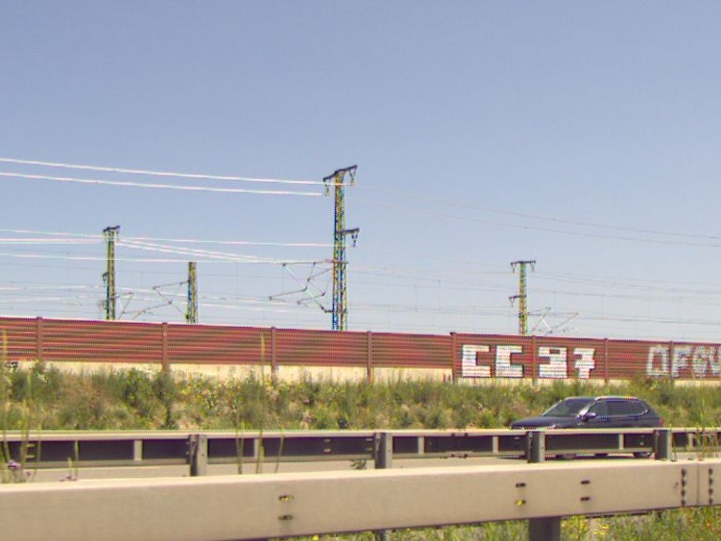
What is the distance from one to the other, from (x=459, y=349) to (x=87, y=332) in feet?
61.2

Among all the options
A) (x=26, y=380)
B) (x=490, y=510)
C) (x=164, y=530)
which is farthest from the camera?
(x=26, y=380)

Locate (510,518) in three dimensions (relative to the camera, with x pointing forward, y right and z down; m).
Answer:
(4.03, 0.59, 0.94)

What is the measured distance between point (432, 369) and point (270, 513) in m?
44.6

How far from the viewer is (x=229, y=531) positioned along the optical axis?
10.0 ft

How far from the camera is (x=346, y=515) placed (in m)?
3.28

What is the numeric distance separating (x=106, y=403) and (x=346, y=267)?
24.5 m

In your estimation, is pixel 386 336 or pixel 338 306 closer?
pixel 386 336

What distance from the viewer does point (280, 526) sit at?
123 inches

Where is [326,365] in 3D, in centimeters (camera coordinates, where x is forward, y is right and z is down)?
(4368, -153, 389)

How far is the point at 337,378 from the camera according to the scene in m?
42.0

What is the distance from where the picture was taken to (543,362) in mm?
51610

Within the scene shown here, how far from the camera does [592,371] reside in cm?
5332

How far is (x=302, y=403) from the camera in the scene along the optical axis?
3909 centimetres

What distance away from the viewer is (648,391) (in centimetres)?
5221

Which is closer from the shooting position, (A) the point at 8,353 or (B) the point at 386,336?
(A) the point at 8,353

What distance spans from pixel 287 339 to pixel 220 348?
3.35 metres

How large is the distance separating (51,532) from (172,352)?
37228 millimetres

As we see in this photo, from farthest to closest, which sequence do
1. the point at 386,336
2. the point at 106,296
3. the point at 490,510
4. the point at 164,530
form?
the point at 106,296
the point at 386,336
the point at 490,510
the point at 164,530

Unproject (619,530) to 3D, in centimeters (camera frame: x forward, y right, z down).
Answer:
(628, 157, 152)

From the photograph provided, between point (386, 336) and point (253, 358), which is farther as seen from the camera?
point (386, 336)

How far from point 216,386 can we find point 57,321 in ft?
20.5

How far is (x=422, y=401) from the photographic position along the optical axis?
1663 inches
